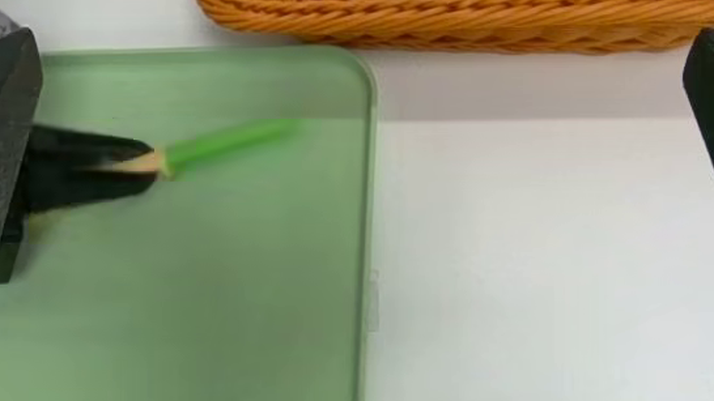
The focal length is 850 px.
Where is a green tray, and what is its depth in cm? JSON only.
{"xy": [160, 385], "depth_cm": 41.9}
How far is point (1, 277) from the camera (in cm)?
45.8
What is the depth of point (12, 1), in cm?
56.5
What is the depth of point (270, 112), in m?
0.482
